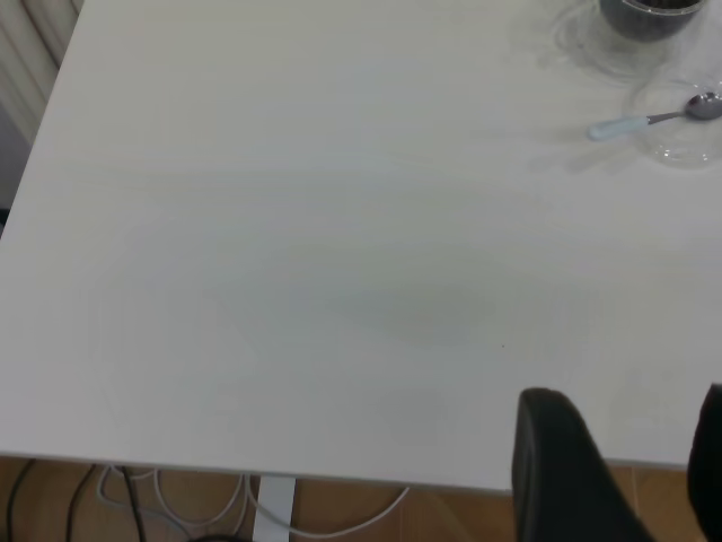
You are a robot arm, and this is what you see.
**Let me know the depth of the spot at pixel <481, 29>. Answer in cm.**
Maybe 60.0 centimeters.

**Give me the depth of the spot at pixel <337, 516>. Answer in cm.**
Depth: 122.7 centimeters.

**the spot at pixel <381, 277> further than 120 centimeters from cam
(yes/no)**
No

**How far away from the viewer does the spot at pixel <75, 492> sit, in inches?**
It's 50.5 inches away.

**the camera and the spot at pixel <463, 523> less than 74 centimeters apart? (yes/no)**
No

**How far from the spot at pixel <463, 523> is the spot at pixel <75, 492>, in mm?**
It's about 709 millimeters.

